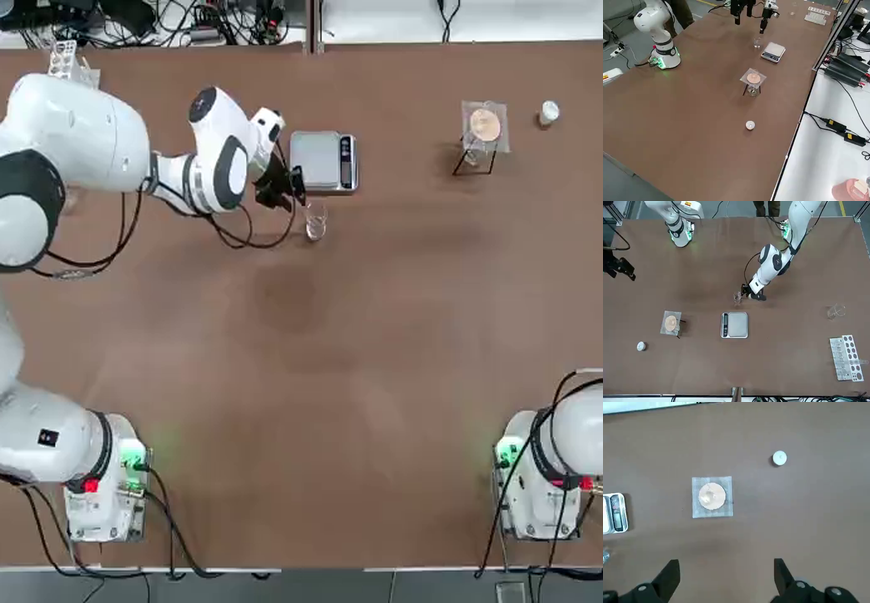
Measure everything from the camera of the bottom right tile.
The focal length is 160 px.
how far to the stand at (711, 496) from the fingertips
Give it in inches. A rough figure will do. Answer in a sentence.
The gap is 14 inches.
